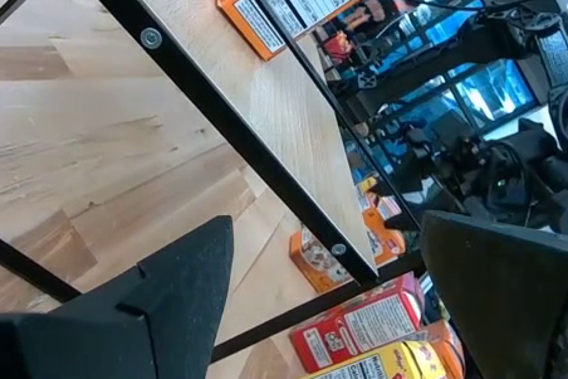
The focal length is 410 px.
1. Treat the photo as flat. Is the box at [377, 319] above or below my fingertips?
below
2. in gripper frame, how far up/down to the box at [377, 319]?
down: 206 mm
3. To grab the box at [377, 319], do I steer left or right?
right
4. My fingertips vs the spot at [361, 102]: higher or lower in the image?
lower
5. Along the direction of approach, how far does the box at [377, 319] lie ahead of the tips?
approx. 202 mm
